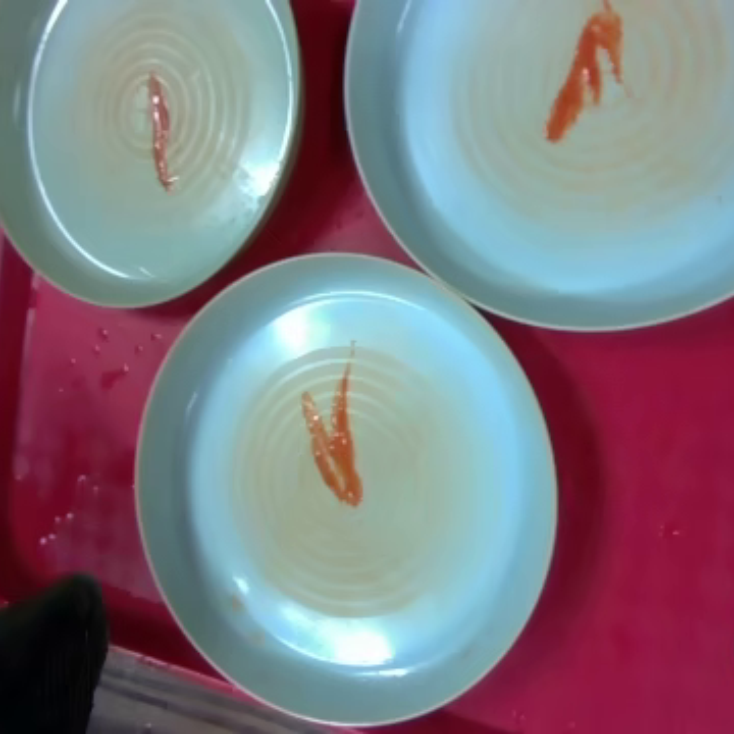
For alignment with the smeared plate seen at (127, 241), the direction of travel is left.
Moving straight along its axis, the tool tip reaches the level of the smeared plate seen at (127, 241) after 24.0 cm.
